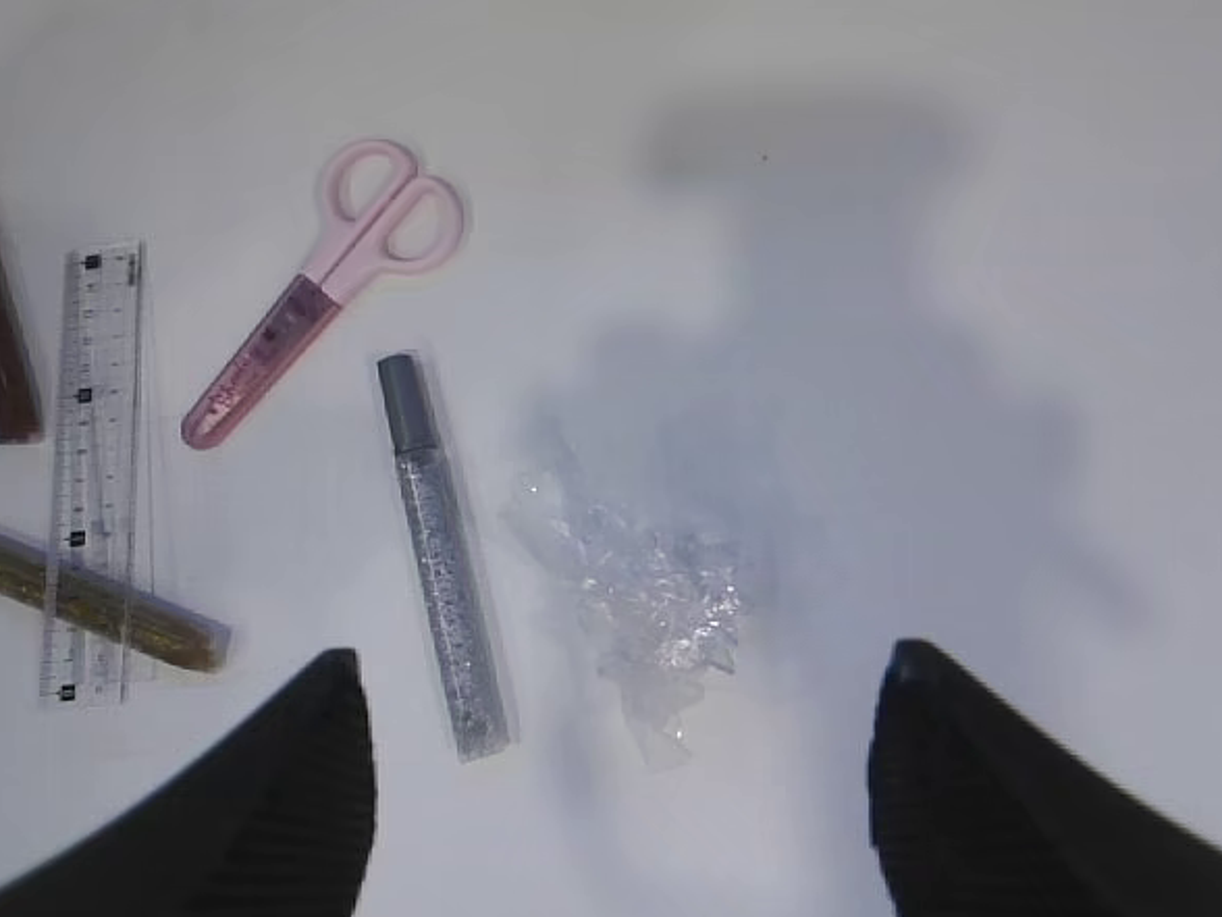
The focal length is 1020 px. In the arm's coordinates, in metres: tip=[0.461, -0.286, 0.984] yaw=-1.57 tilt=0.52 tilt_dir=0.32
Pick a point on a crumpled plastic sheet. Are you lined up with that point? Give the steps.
Crumpled plastic sheet: pixel (643, 593)
Where the gripper would land: (717, 580)
Offset right in the image ≈ -0.023 m
Offset up in the image ≈ -0.004 m
Image right, in the arm's axes = (cos(yaw), sin(yaw)) = (cos(-1.57), sin(-1.57)) = (0.001, -1.000)
Image up, in the arm's axes = (-sin(yaw), cos(yaw)) = (1.000, 0.001)
Move = offset right · image right + offset up · image up = -0.023 · (0.001, -1.000) + (-0.004) · (1.000, 0.001) = (-0.004, 0.023) m
Goal = tip + move = (0.461, -0.286) + (-0.004, 0.023) = (0.457, -0.263) m
Distance to move = √((-0.004)² + 0.023²) = 0.023 m
Lined up (within 0.02 m)? 0.023 ≥ 0.02, so no
